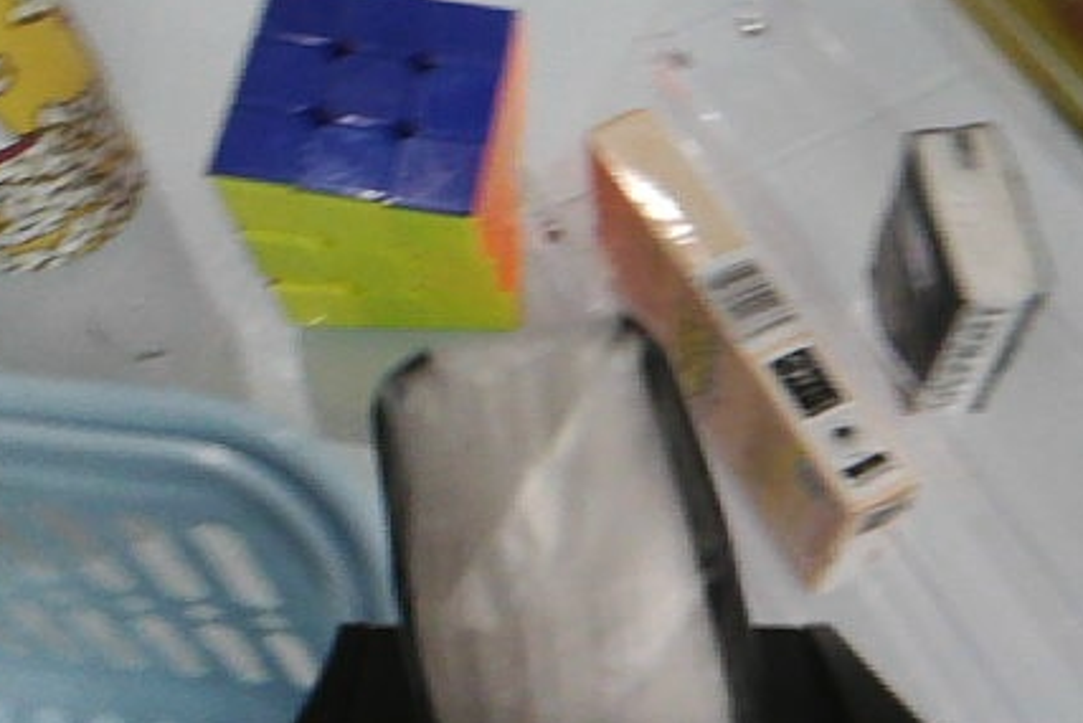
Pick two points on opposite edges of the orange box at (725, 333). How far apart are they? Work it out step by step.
Real size: about 15.4 cm
Opposite edges: (591, 138), (861, 531)
Size in pixels = sqrt((861 - 591)^2 + (531 - 138)^2) = 477 px
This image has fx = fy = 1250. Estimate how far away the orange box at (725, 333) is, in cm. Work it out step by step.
Distance = focal length * real size / size in pixels = 1250 * 15.4 / 477 = 40.4 cm
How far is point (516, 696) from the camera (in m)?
0.097
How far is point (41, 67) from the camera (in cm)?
40.9
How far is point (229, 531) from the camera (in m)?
0.279
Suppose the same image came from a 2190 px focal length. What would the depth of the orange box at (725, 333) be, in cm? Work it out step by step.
Distance = focal length * real size / size in pixels = 2190 * 15.4 / 477 = 70.7 cm
